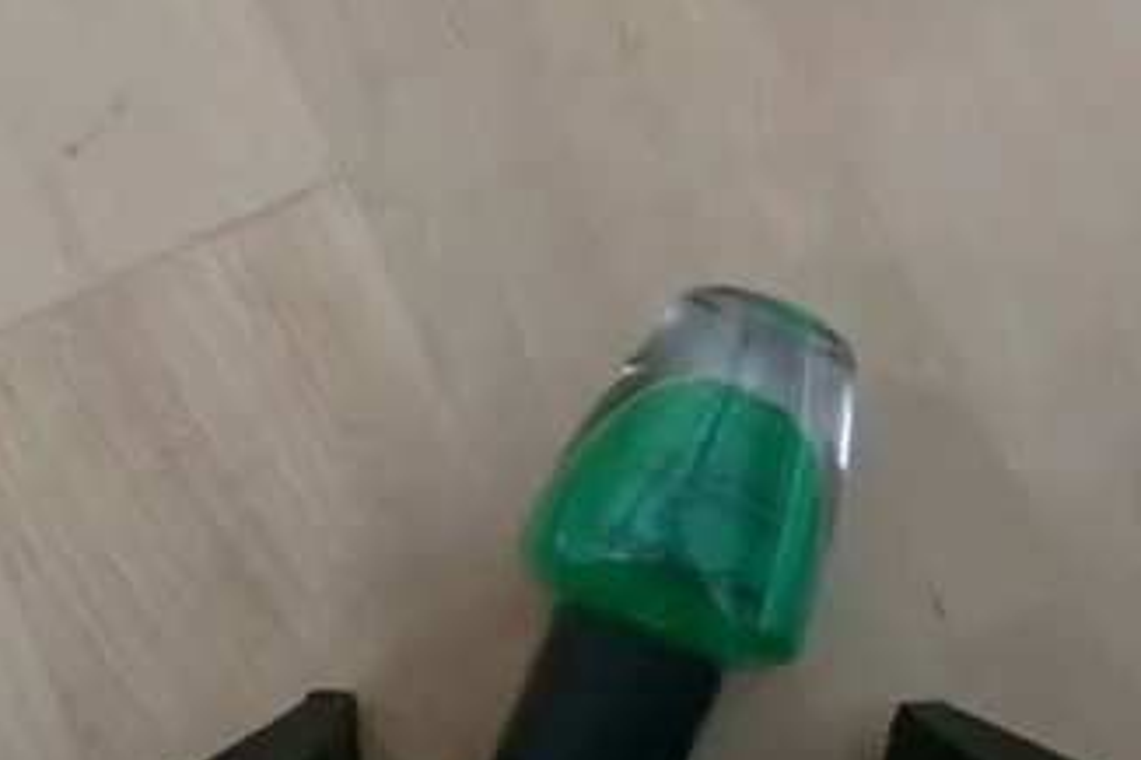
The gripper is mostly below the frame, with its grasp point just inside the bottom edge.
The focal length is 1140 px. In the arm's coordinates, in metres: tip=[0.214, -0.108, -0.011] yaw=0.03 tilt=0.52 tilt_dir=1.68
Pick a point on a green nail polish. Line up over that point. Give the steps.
Green nail polish: at (659, 611)
Going straight down, the gripper lands at: (610, 739)
Gap right in the image ≈ 0.002 m
Gap up in the image ≈ 0.011 m
Image right, in the arm's axes = (cos(yaw), sin(yaw)) = (cos(0.03), sin(0.03)) = (1.000, 0.030)
Image up, in the arm's axes = (-sin(yaw), cos(yaw)) = (-0.030, 1.000)
Move = gap right * image right + gap up * image up = 0.002 * (1.000, 0.030) + 0.011 * (-0.030, 1.000) = (0.002, 0.011) m
New position = tip + move = (0.214, -0.108) + (0.002, 0.011) = (0.216, -0.097) m
Distance to move = sqrt(0.002^2 + 0.011^2) = 0.011 m
Lined up before moving (within 0.02 m)? 0.011 < 0.02, so yes
